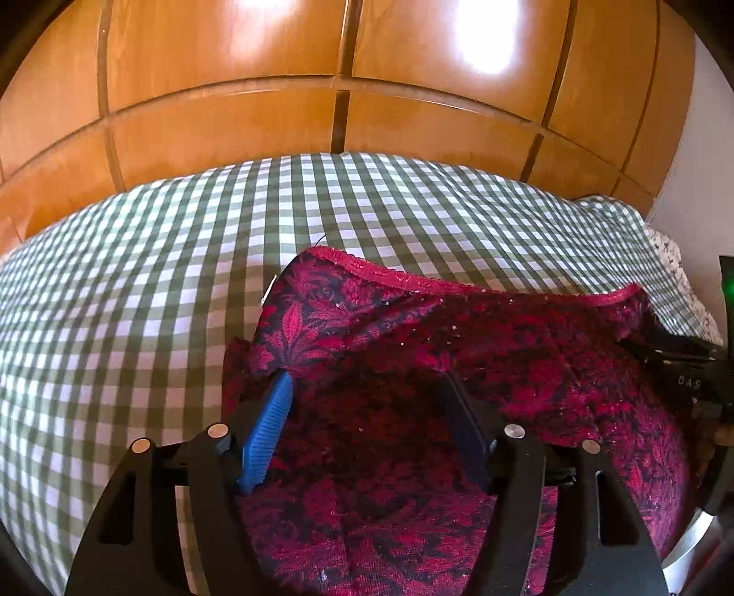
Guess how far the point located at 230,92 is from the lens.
28.7 cm.
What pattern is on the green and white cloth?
Checks (gingham)
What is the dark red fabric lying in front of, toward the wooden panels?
A checkered cloth
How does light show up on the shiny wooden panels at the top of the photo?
It makes bright, glaring reflections on the wood.
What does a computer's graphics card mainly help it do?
It helps the computer render images and video for display.
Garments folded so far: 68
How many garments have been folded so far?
68 garments
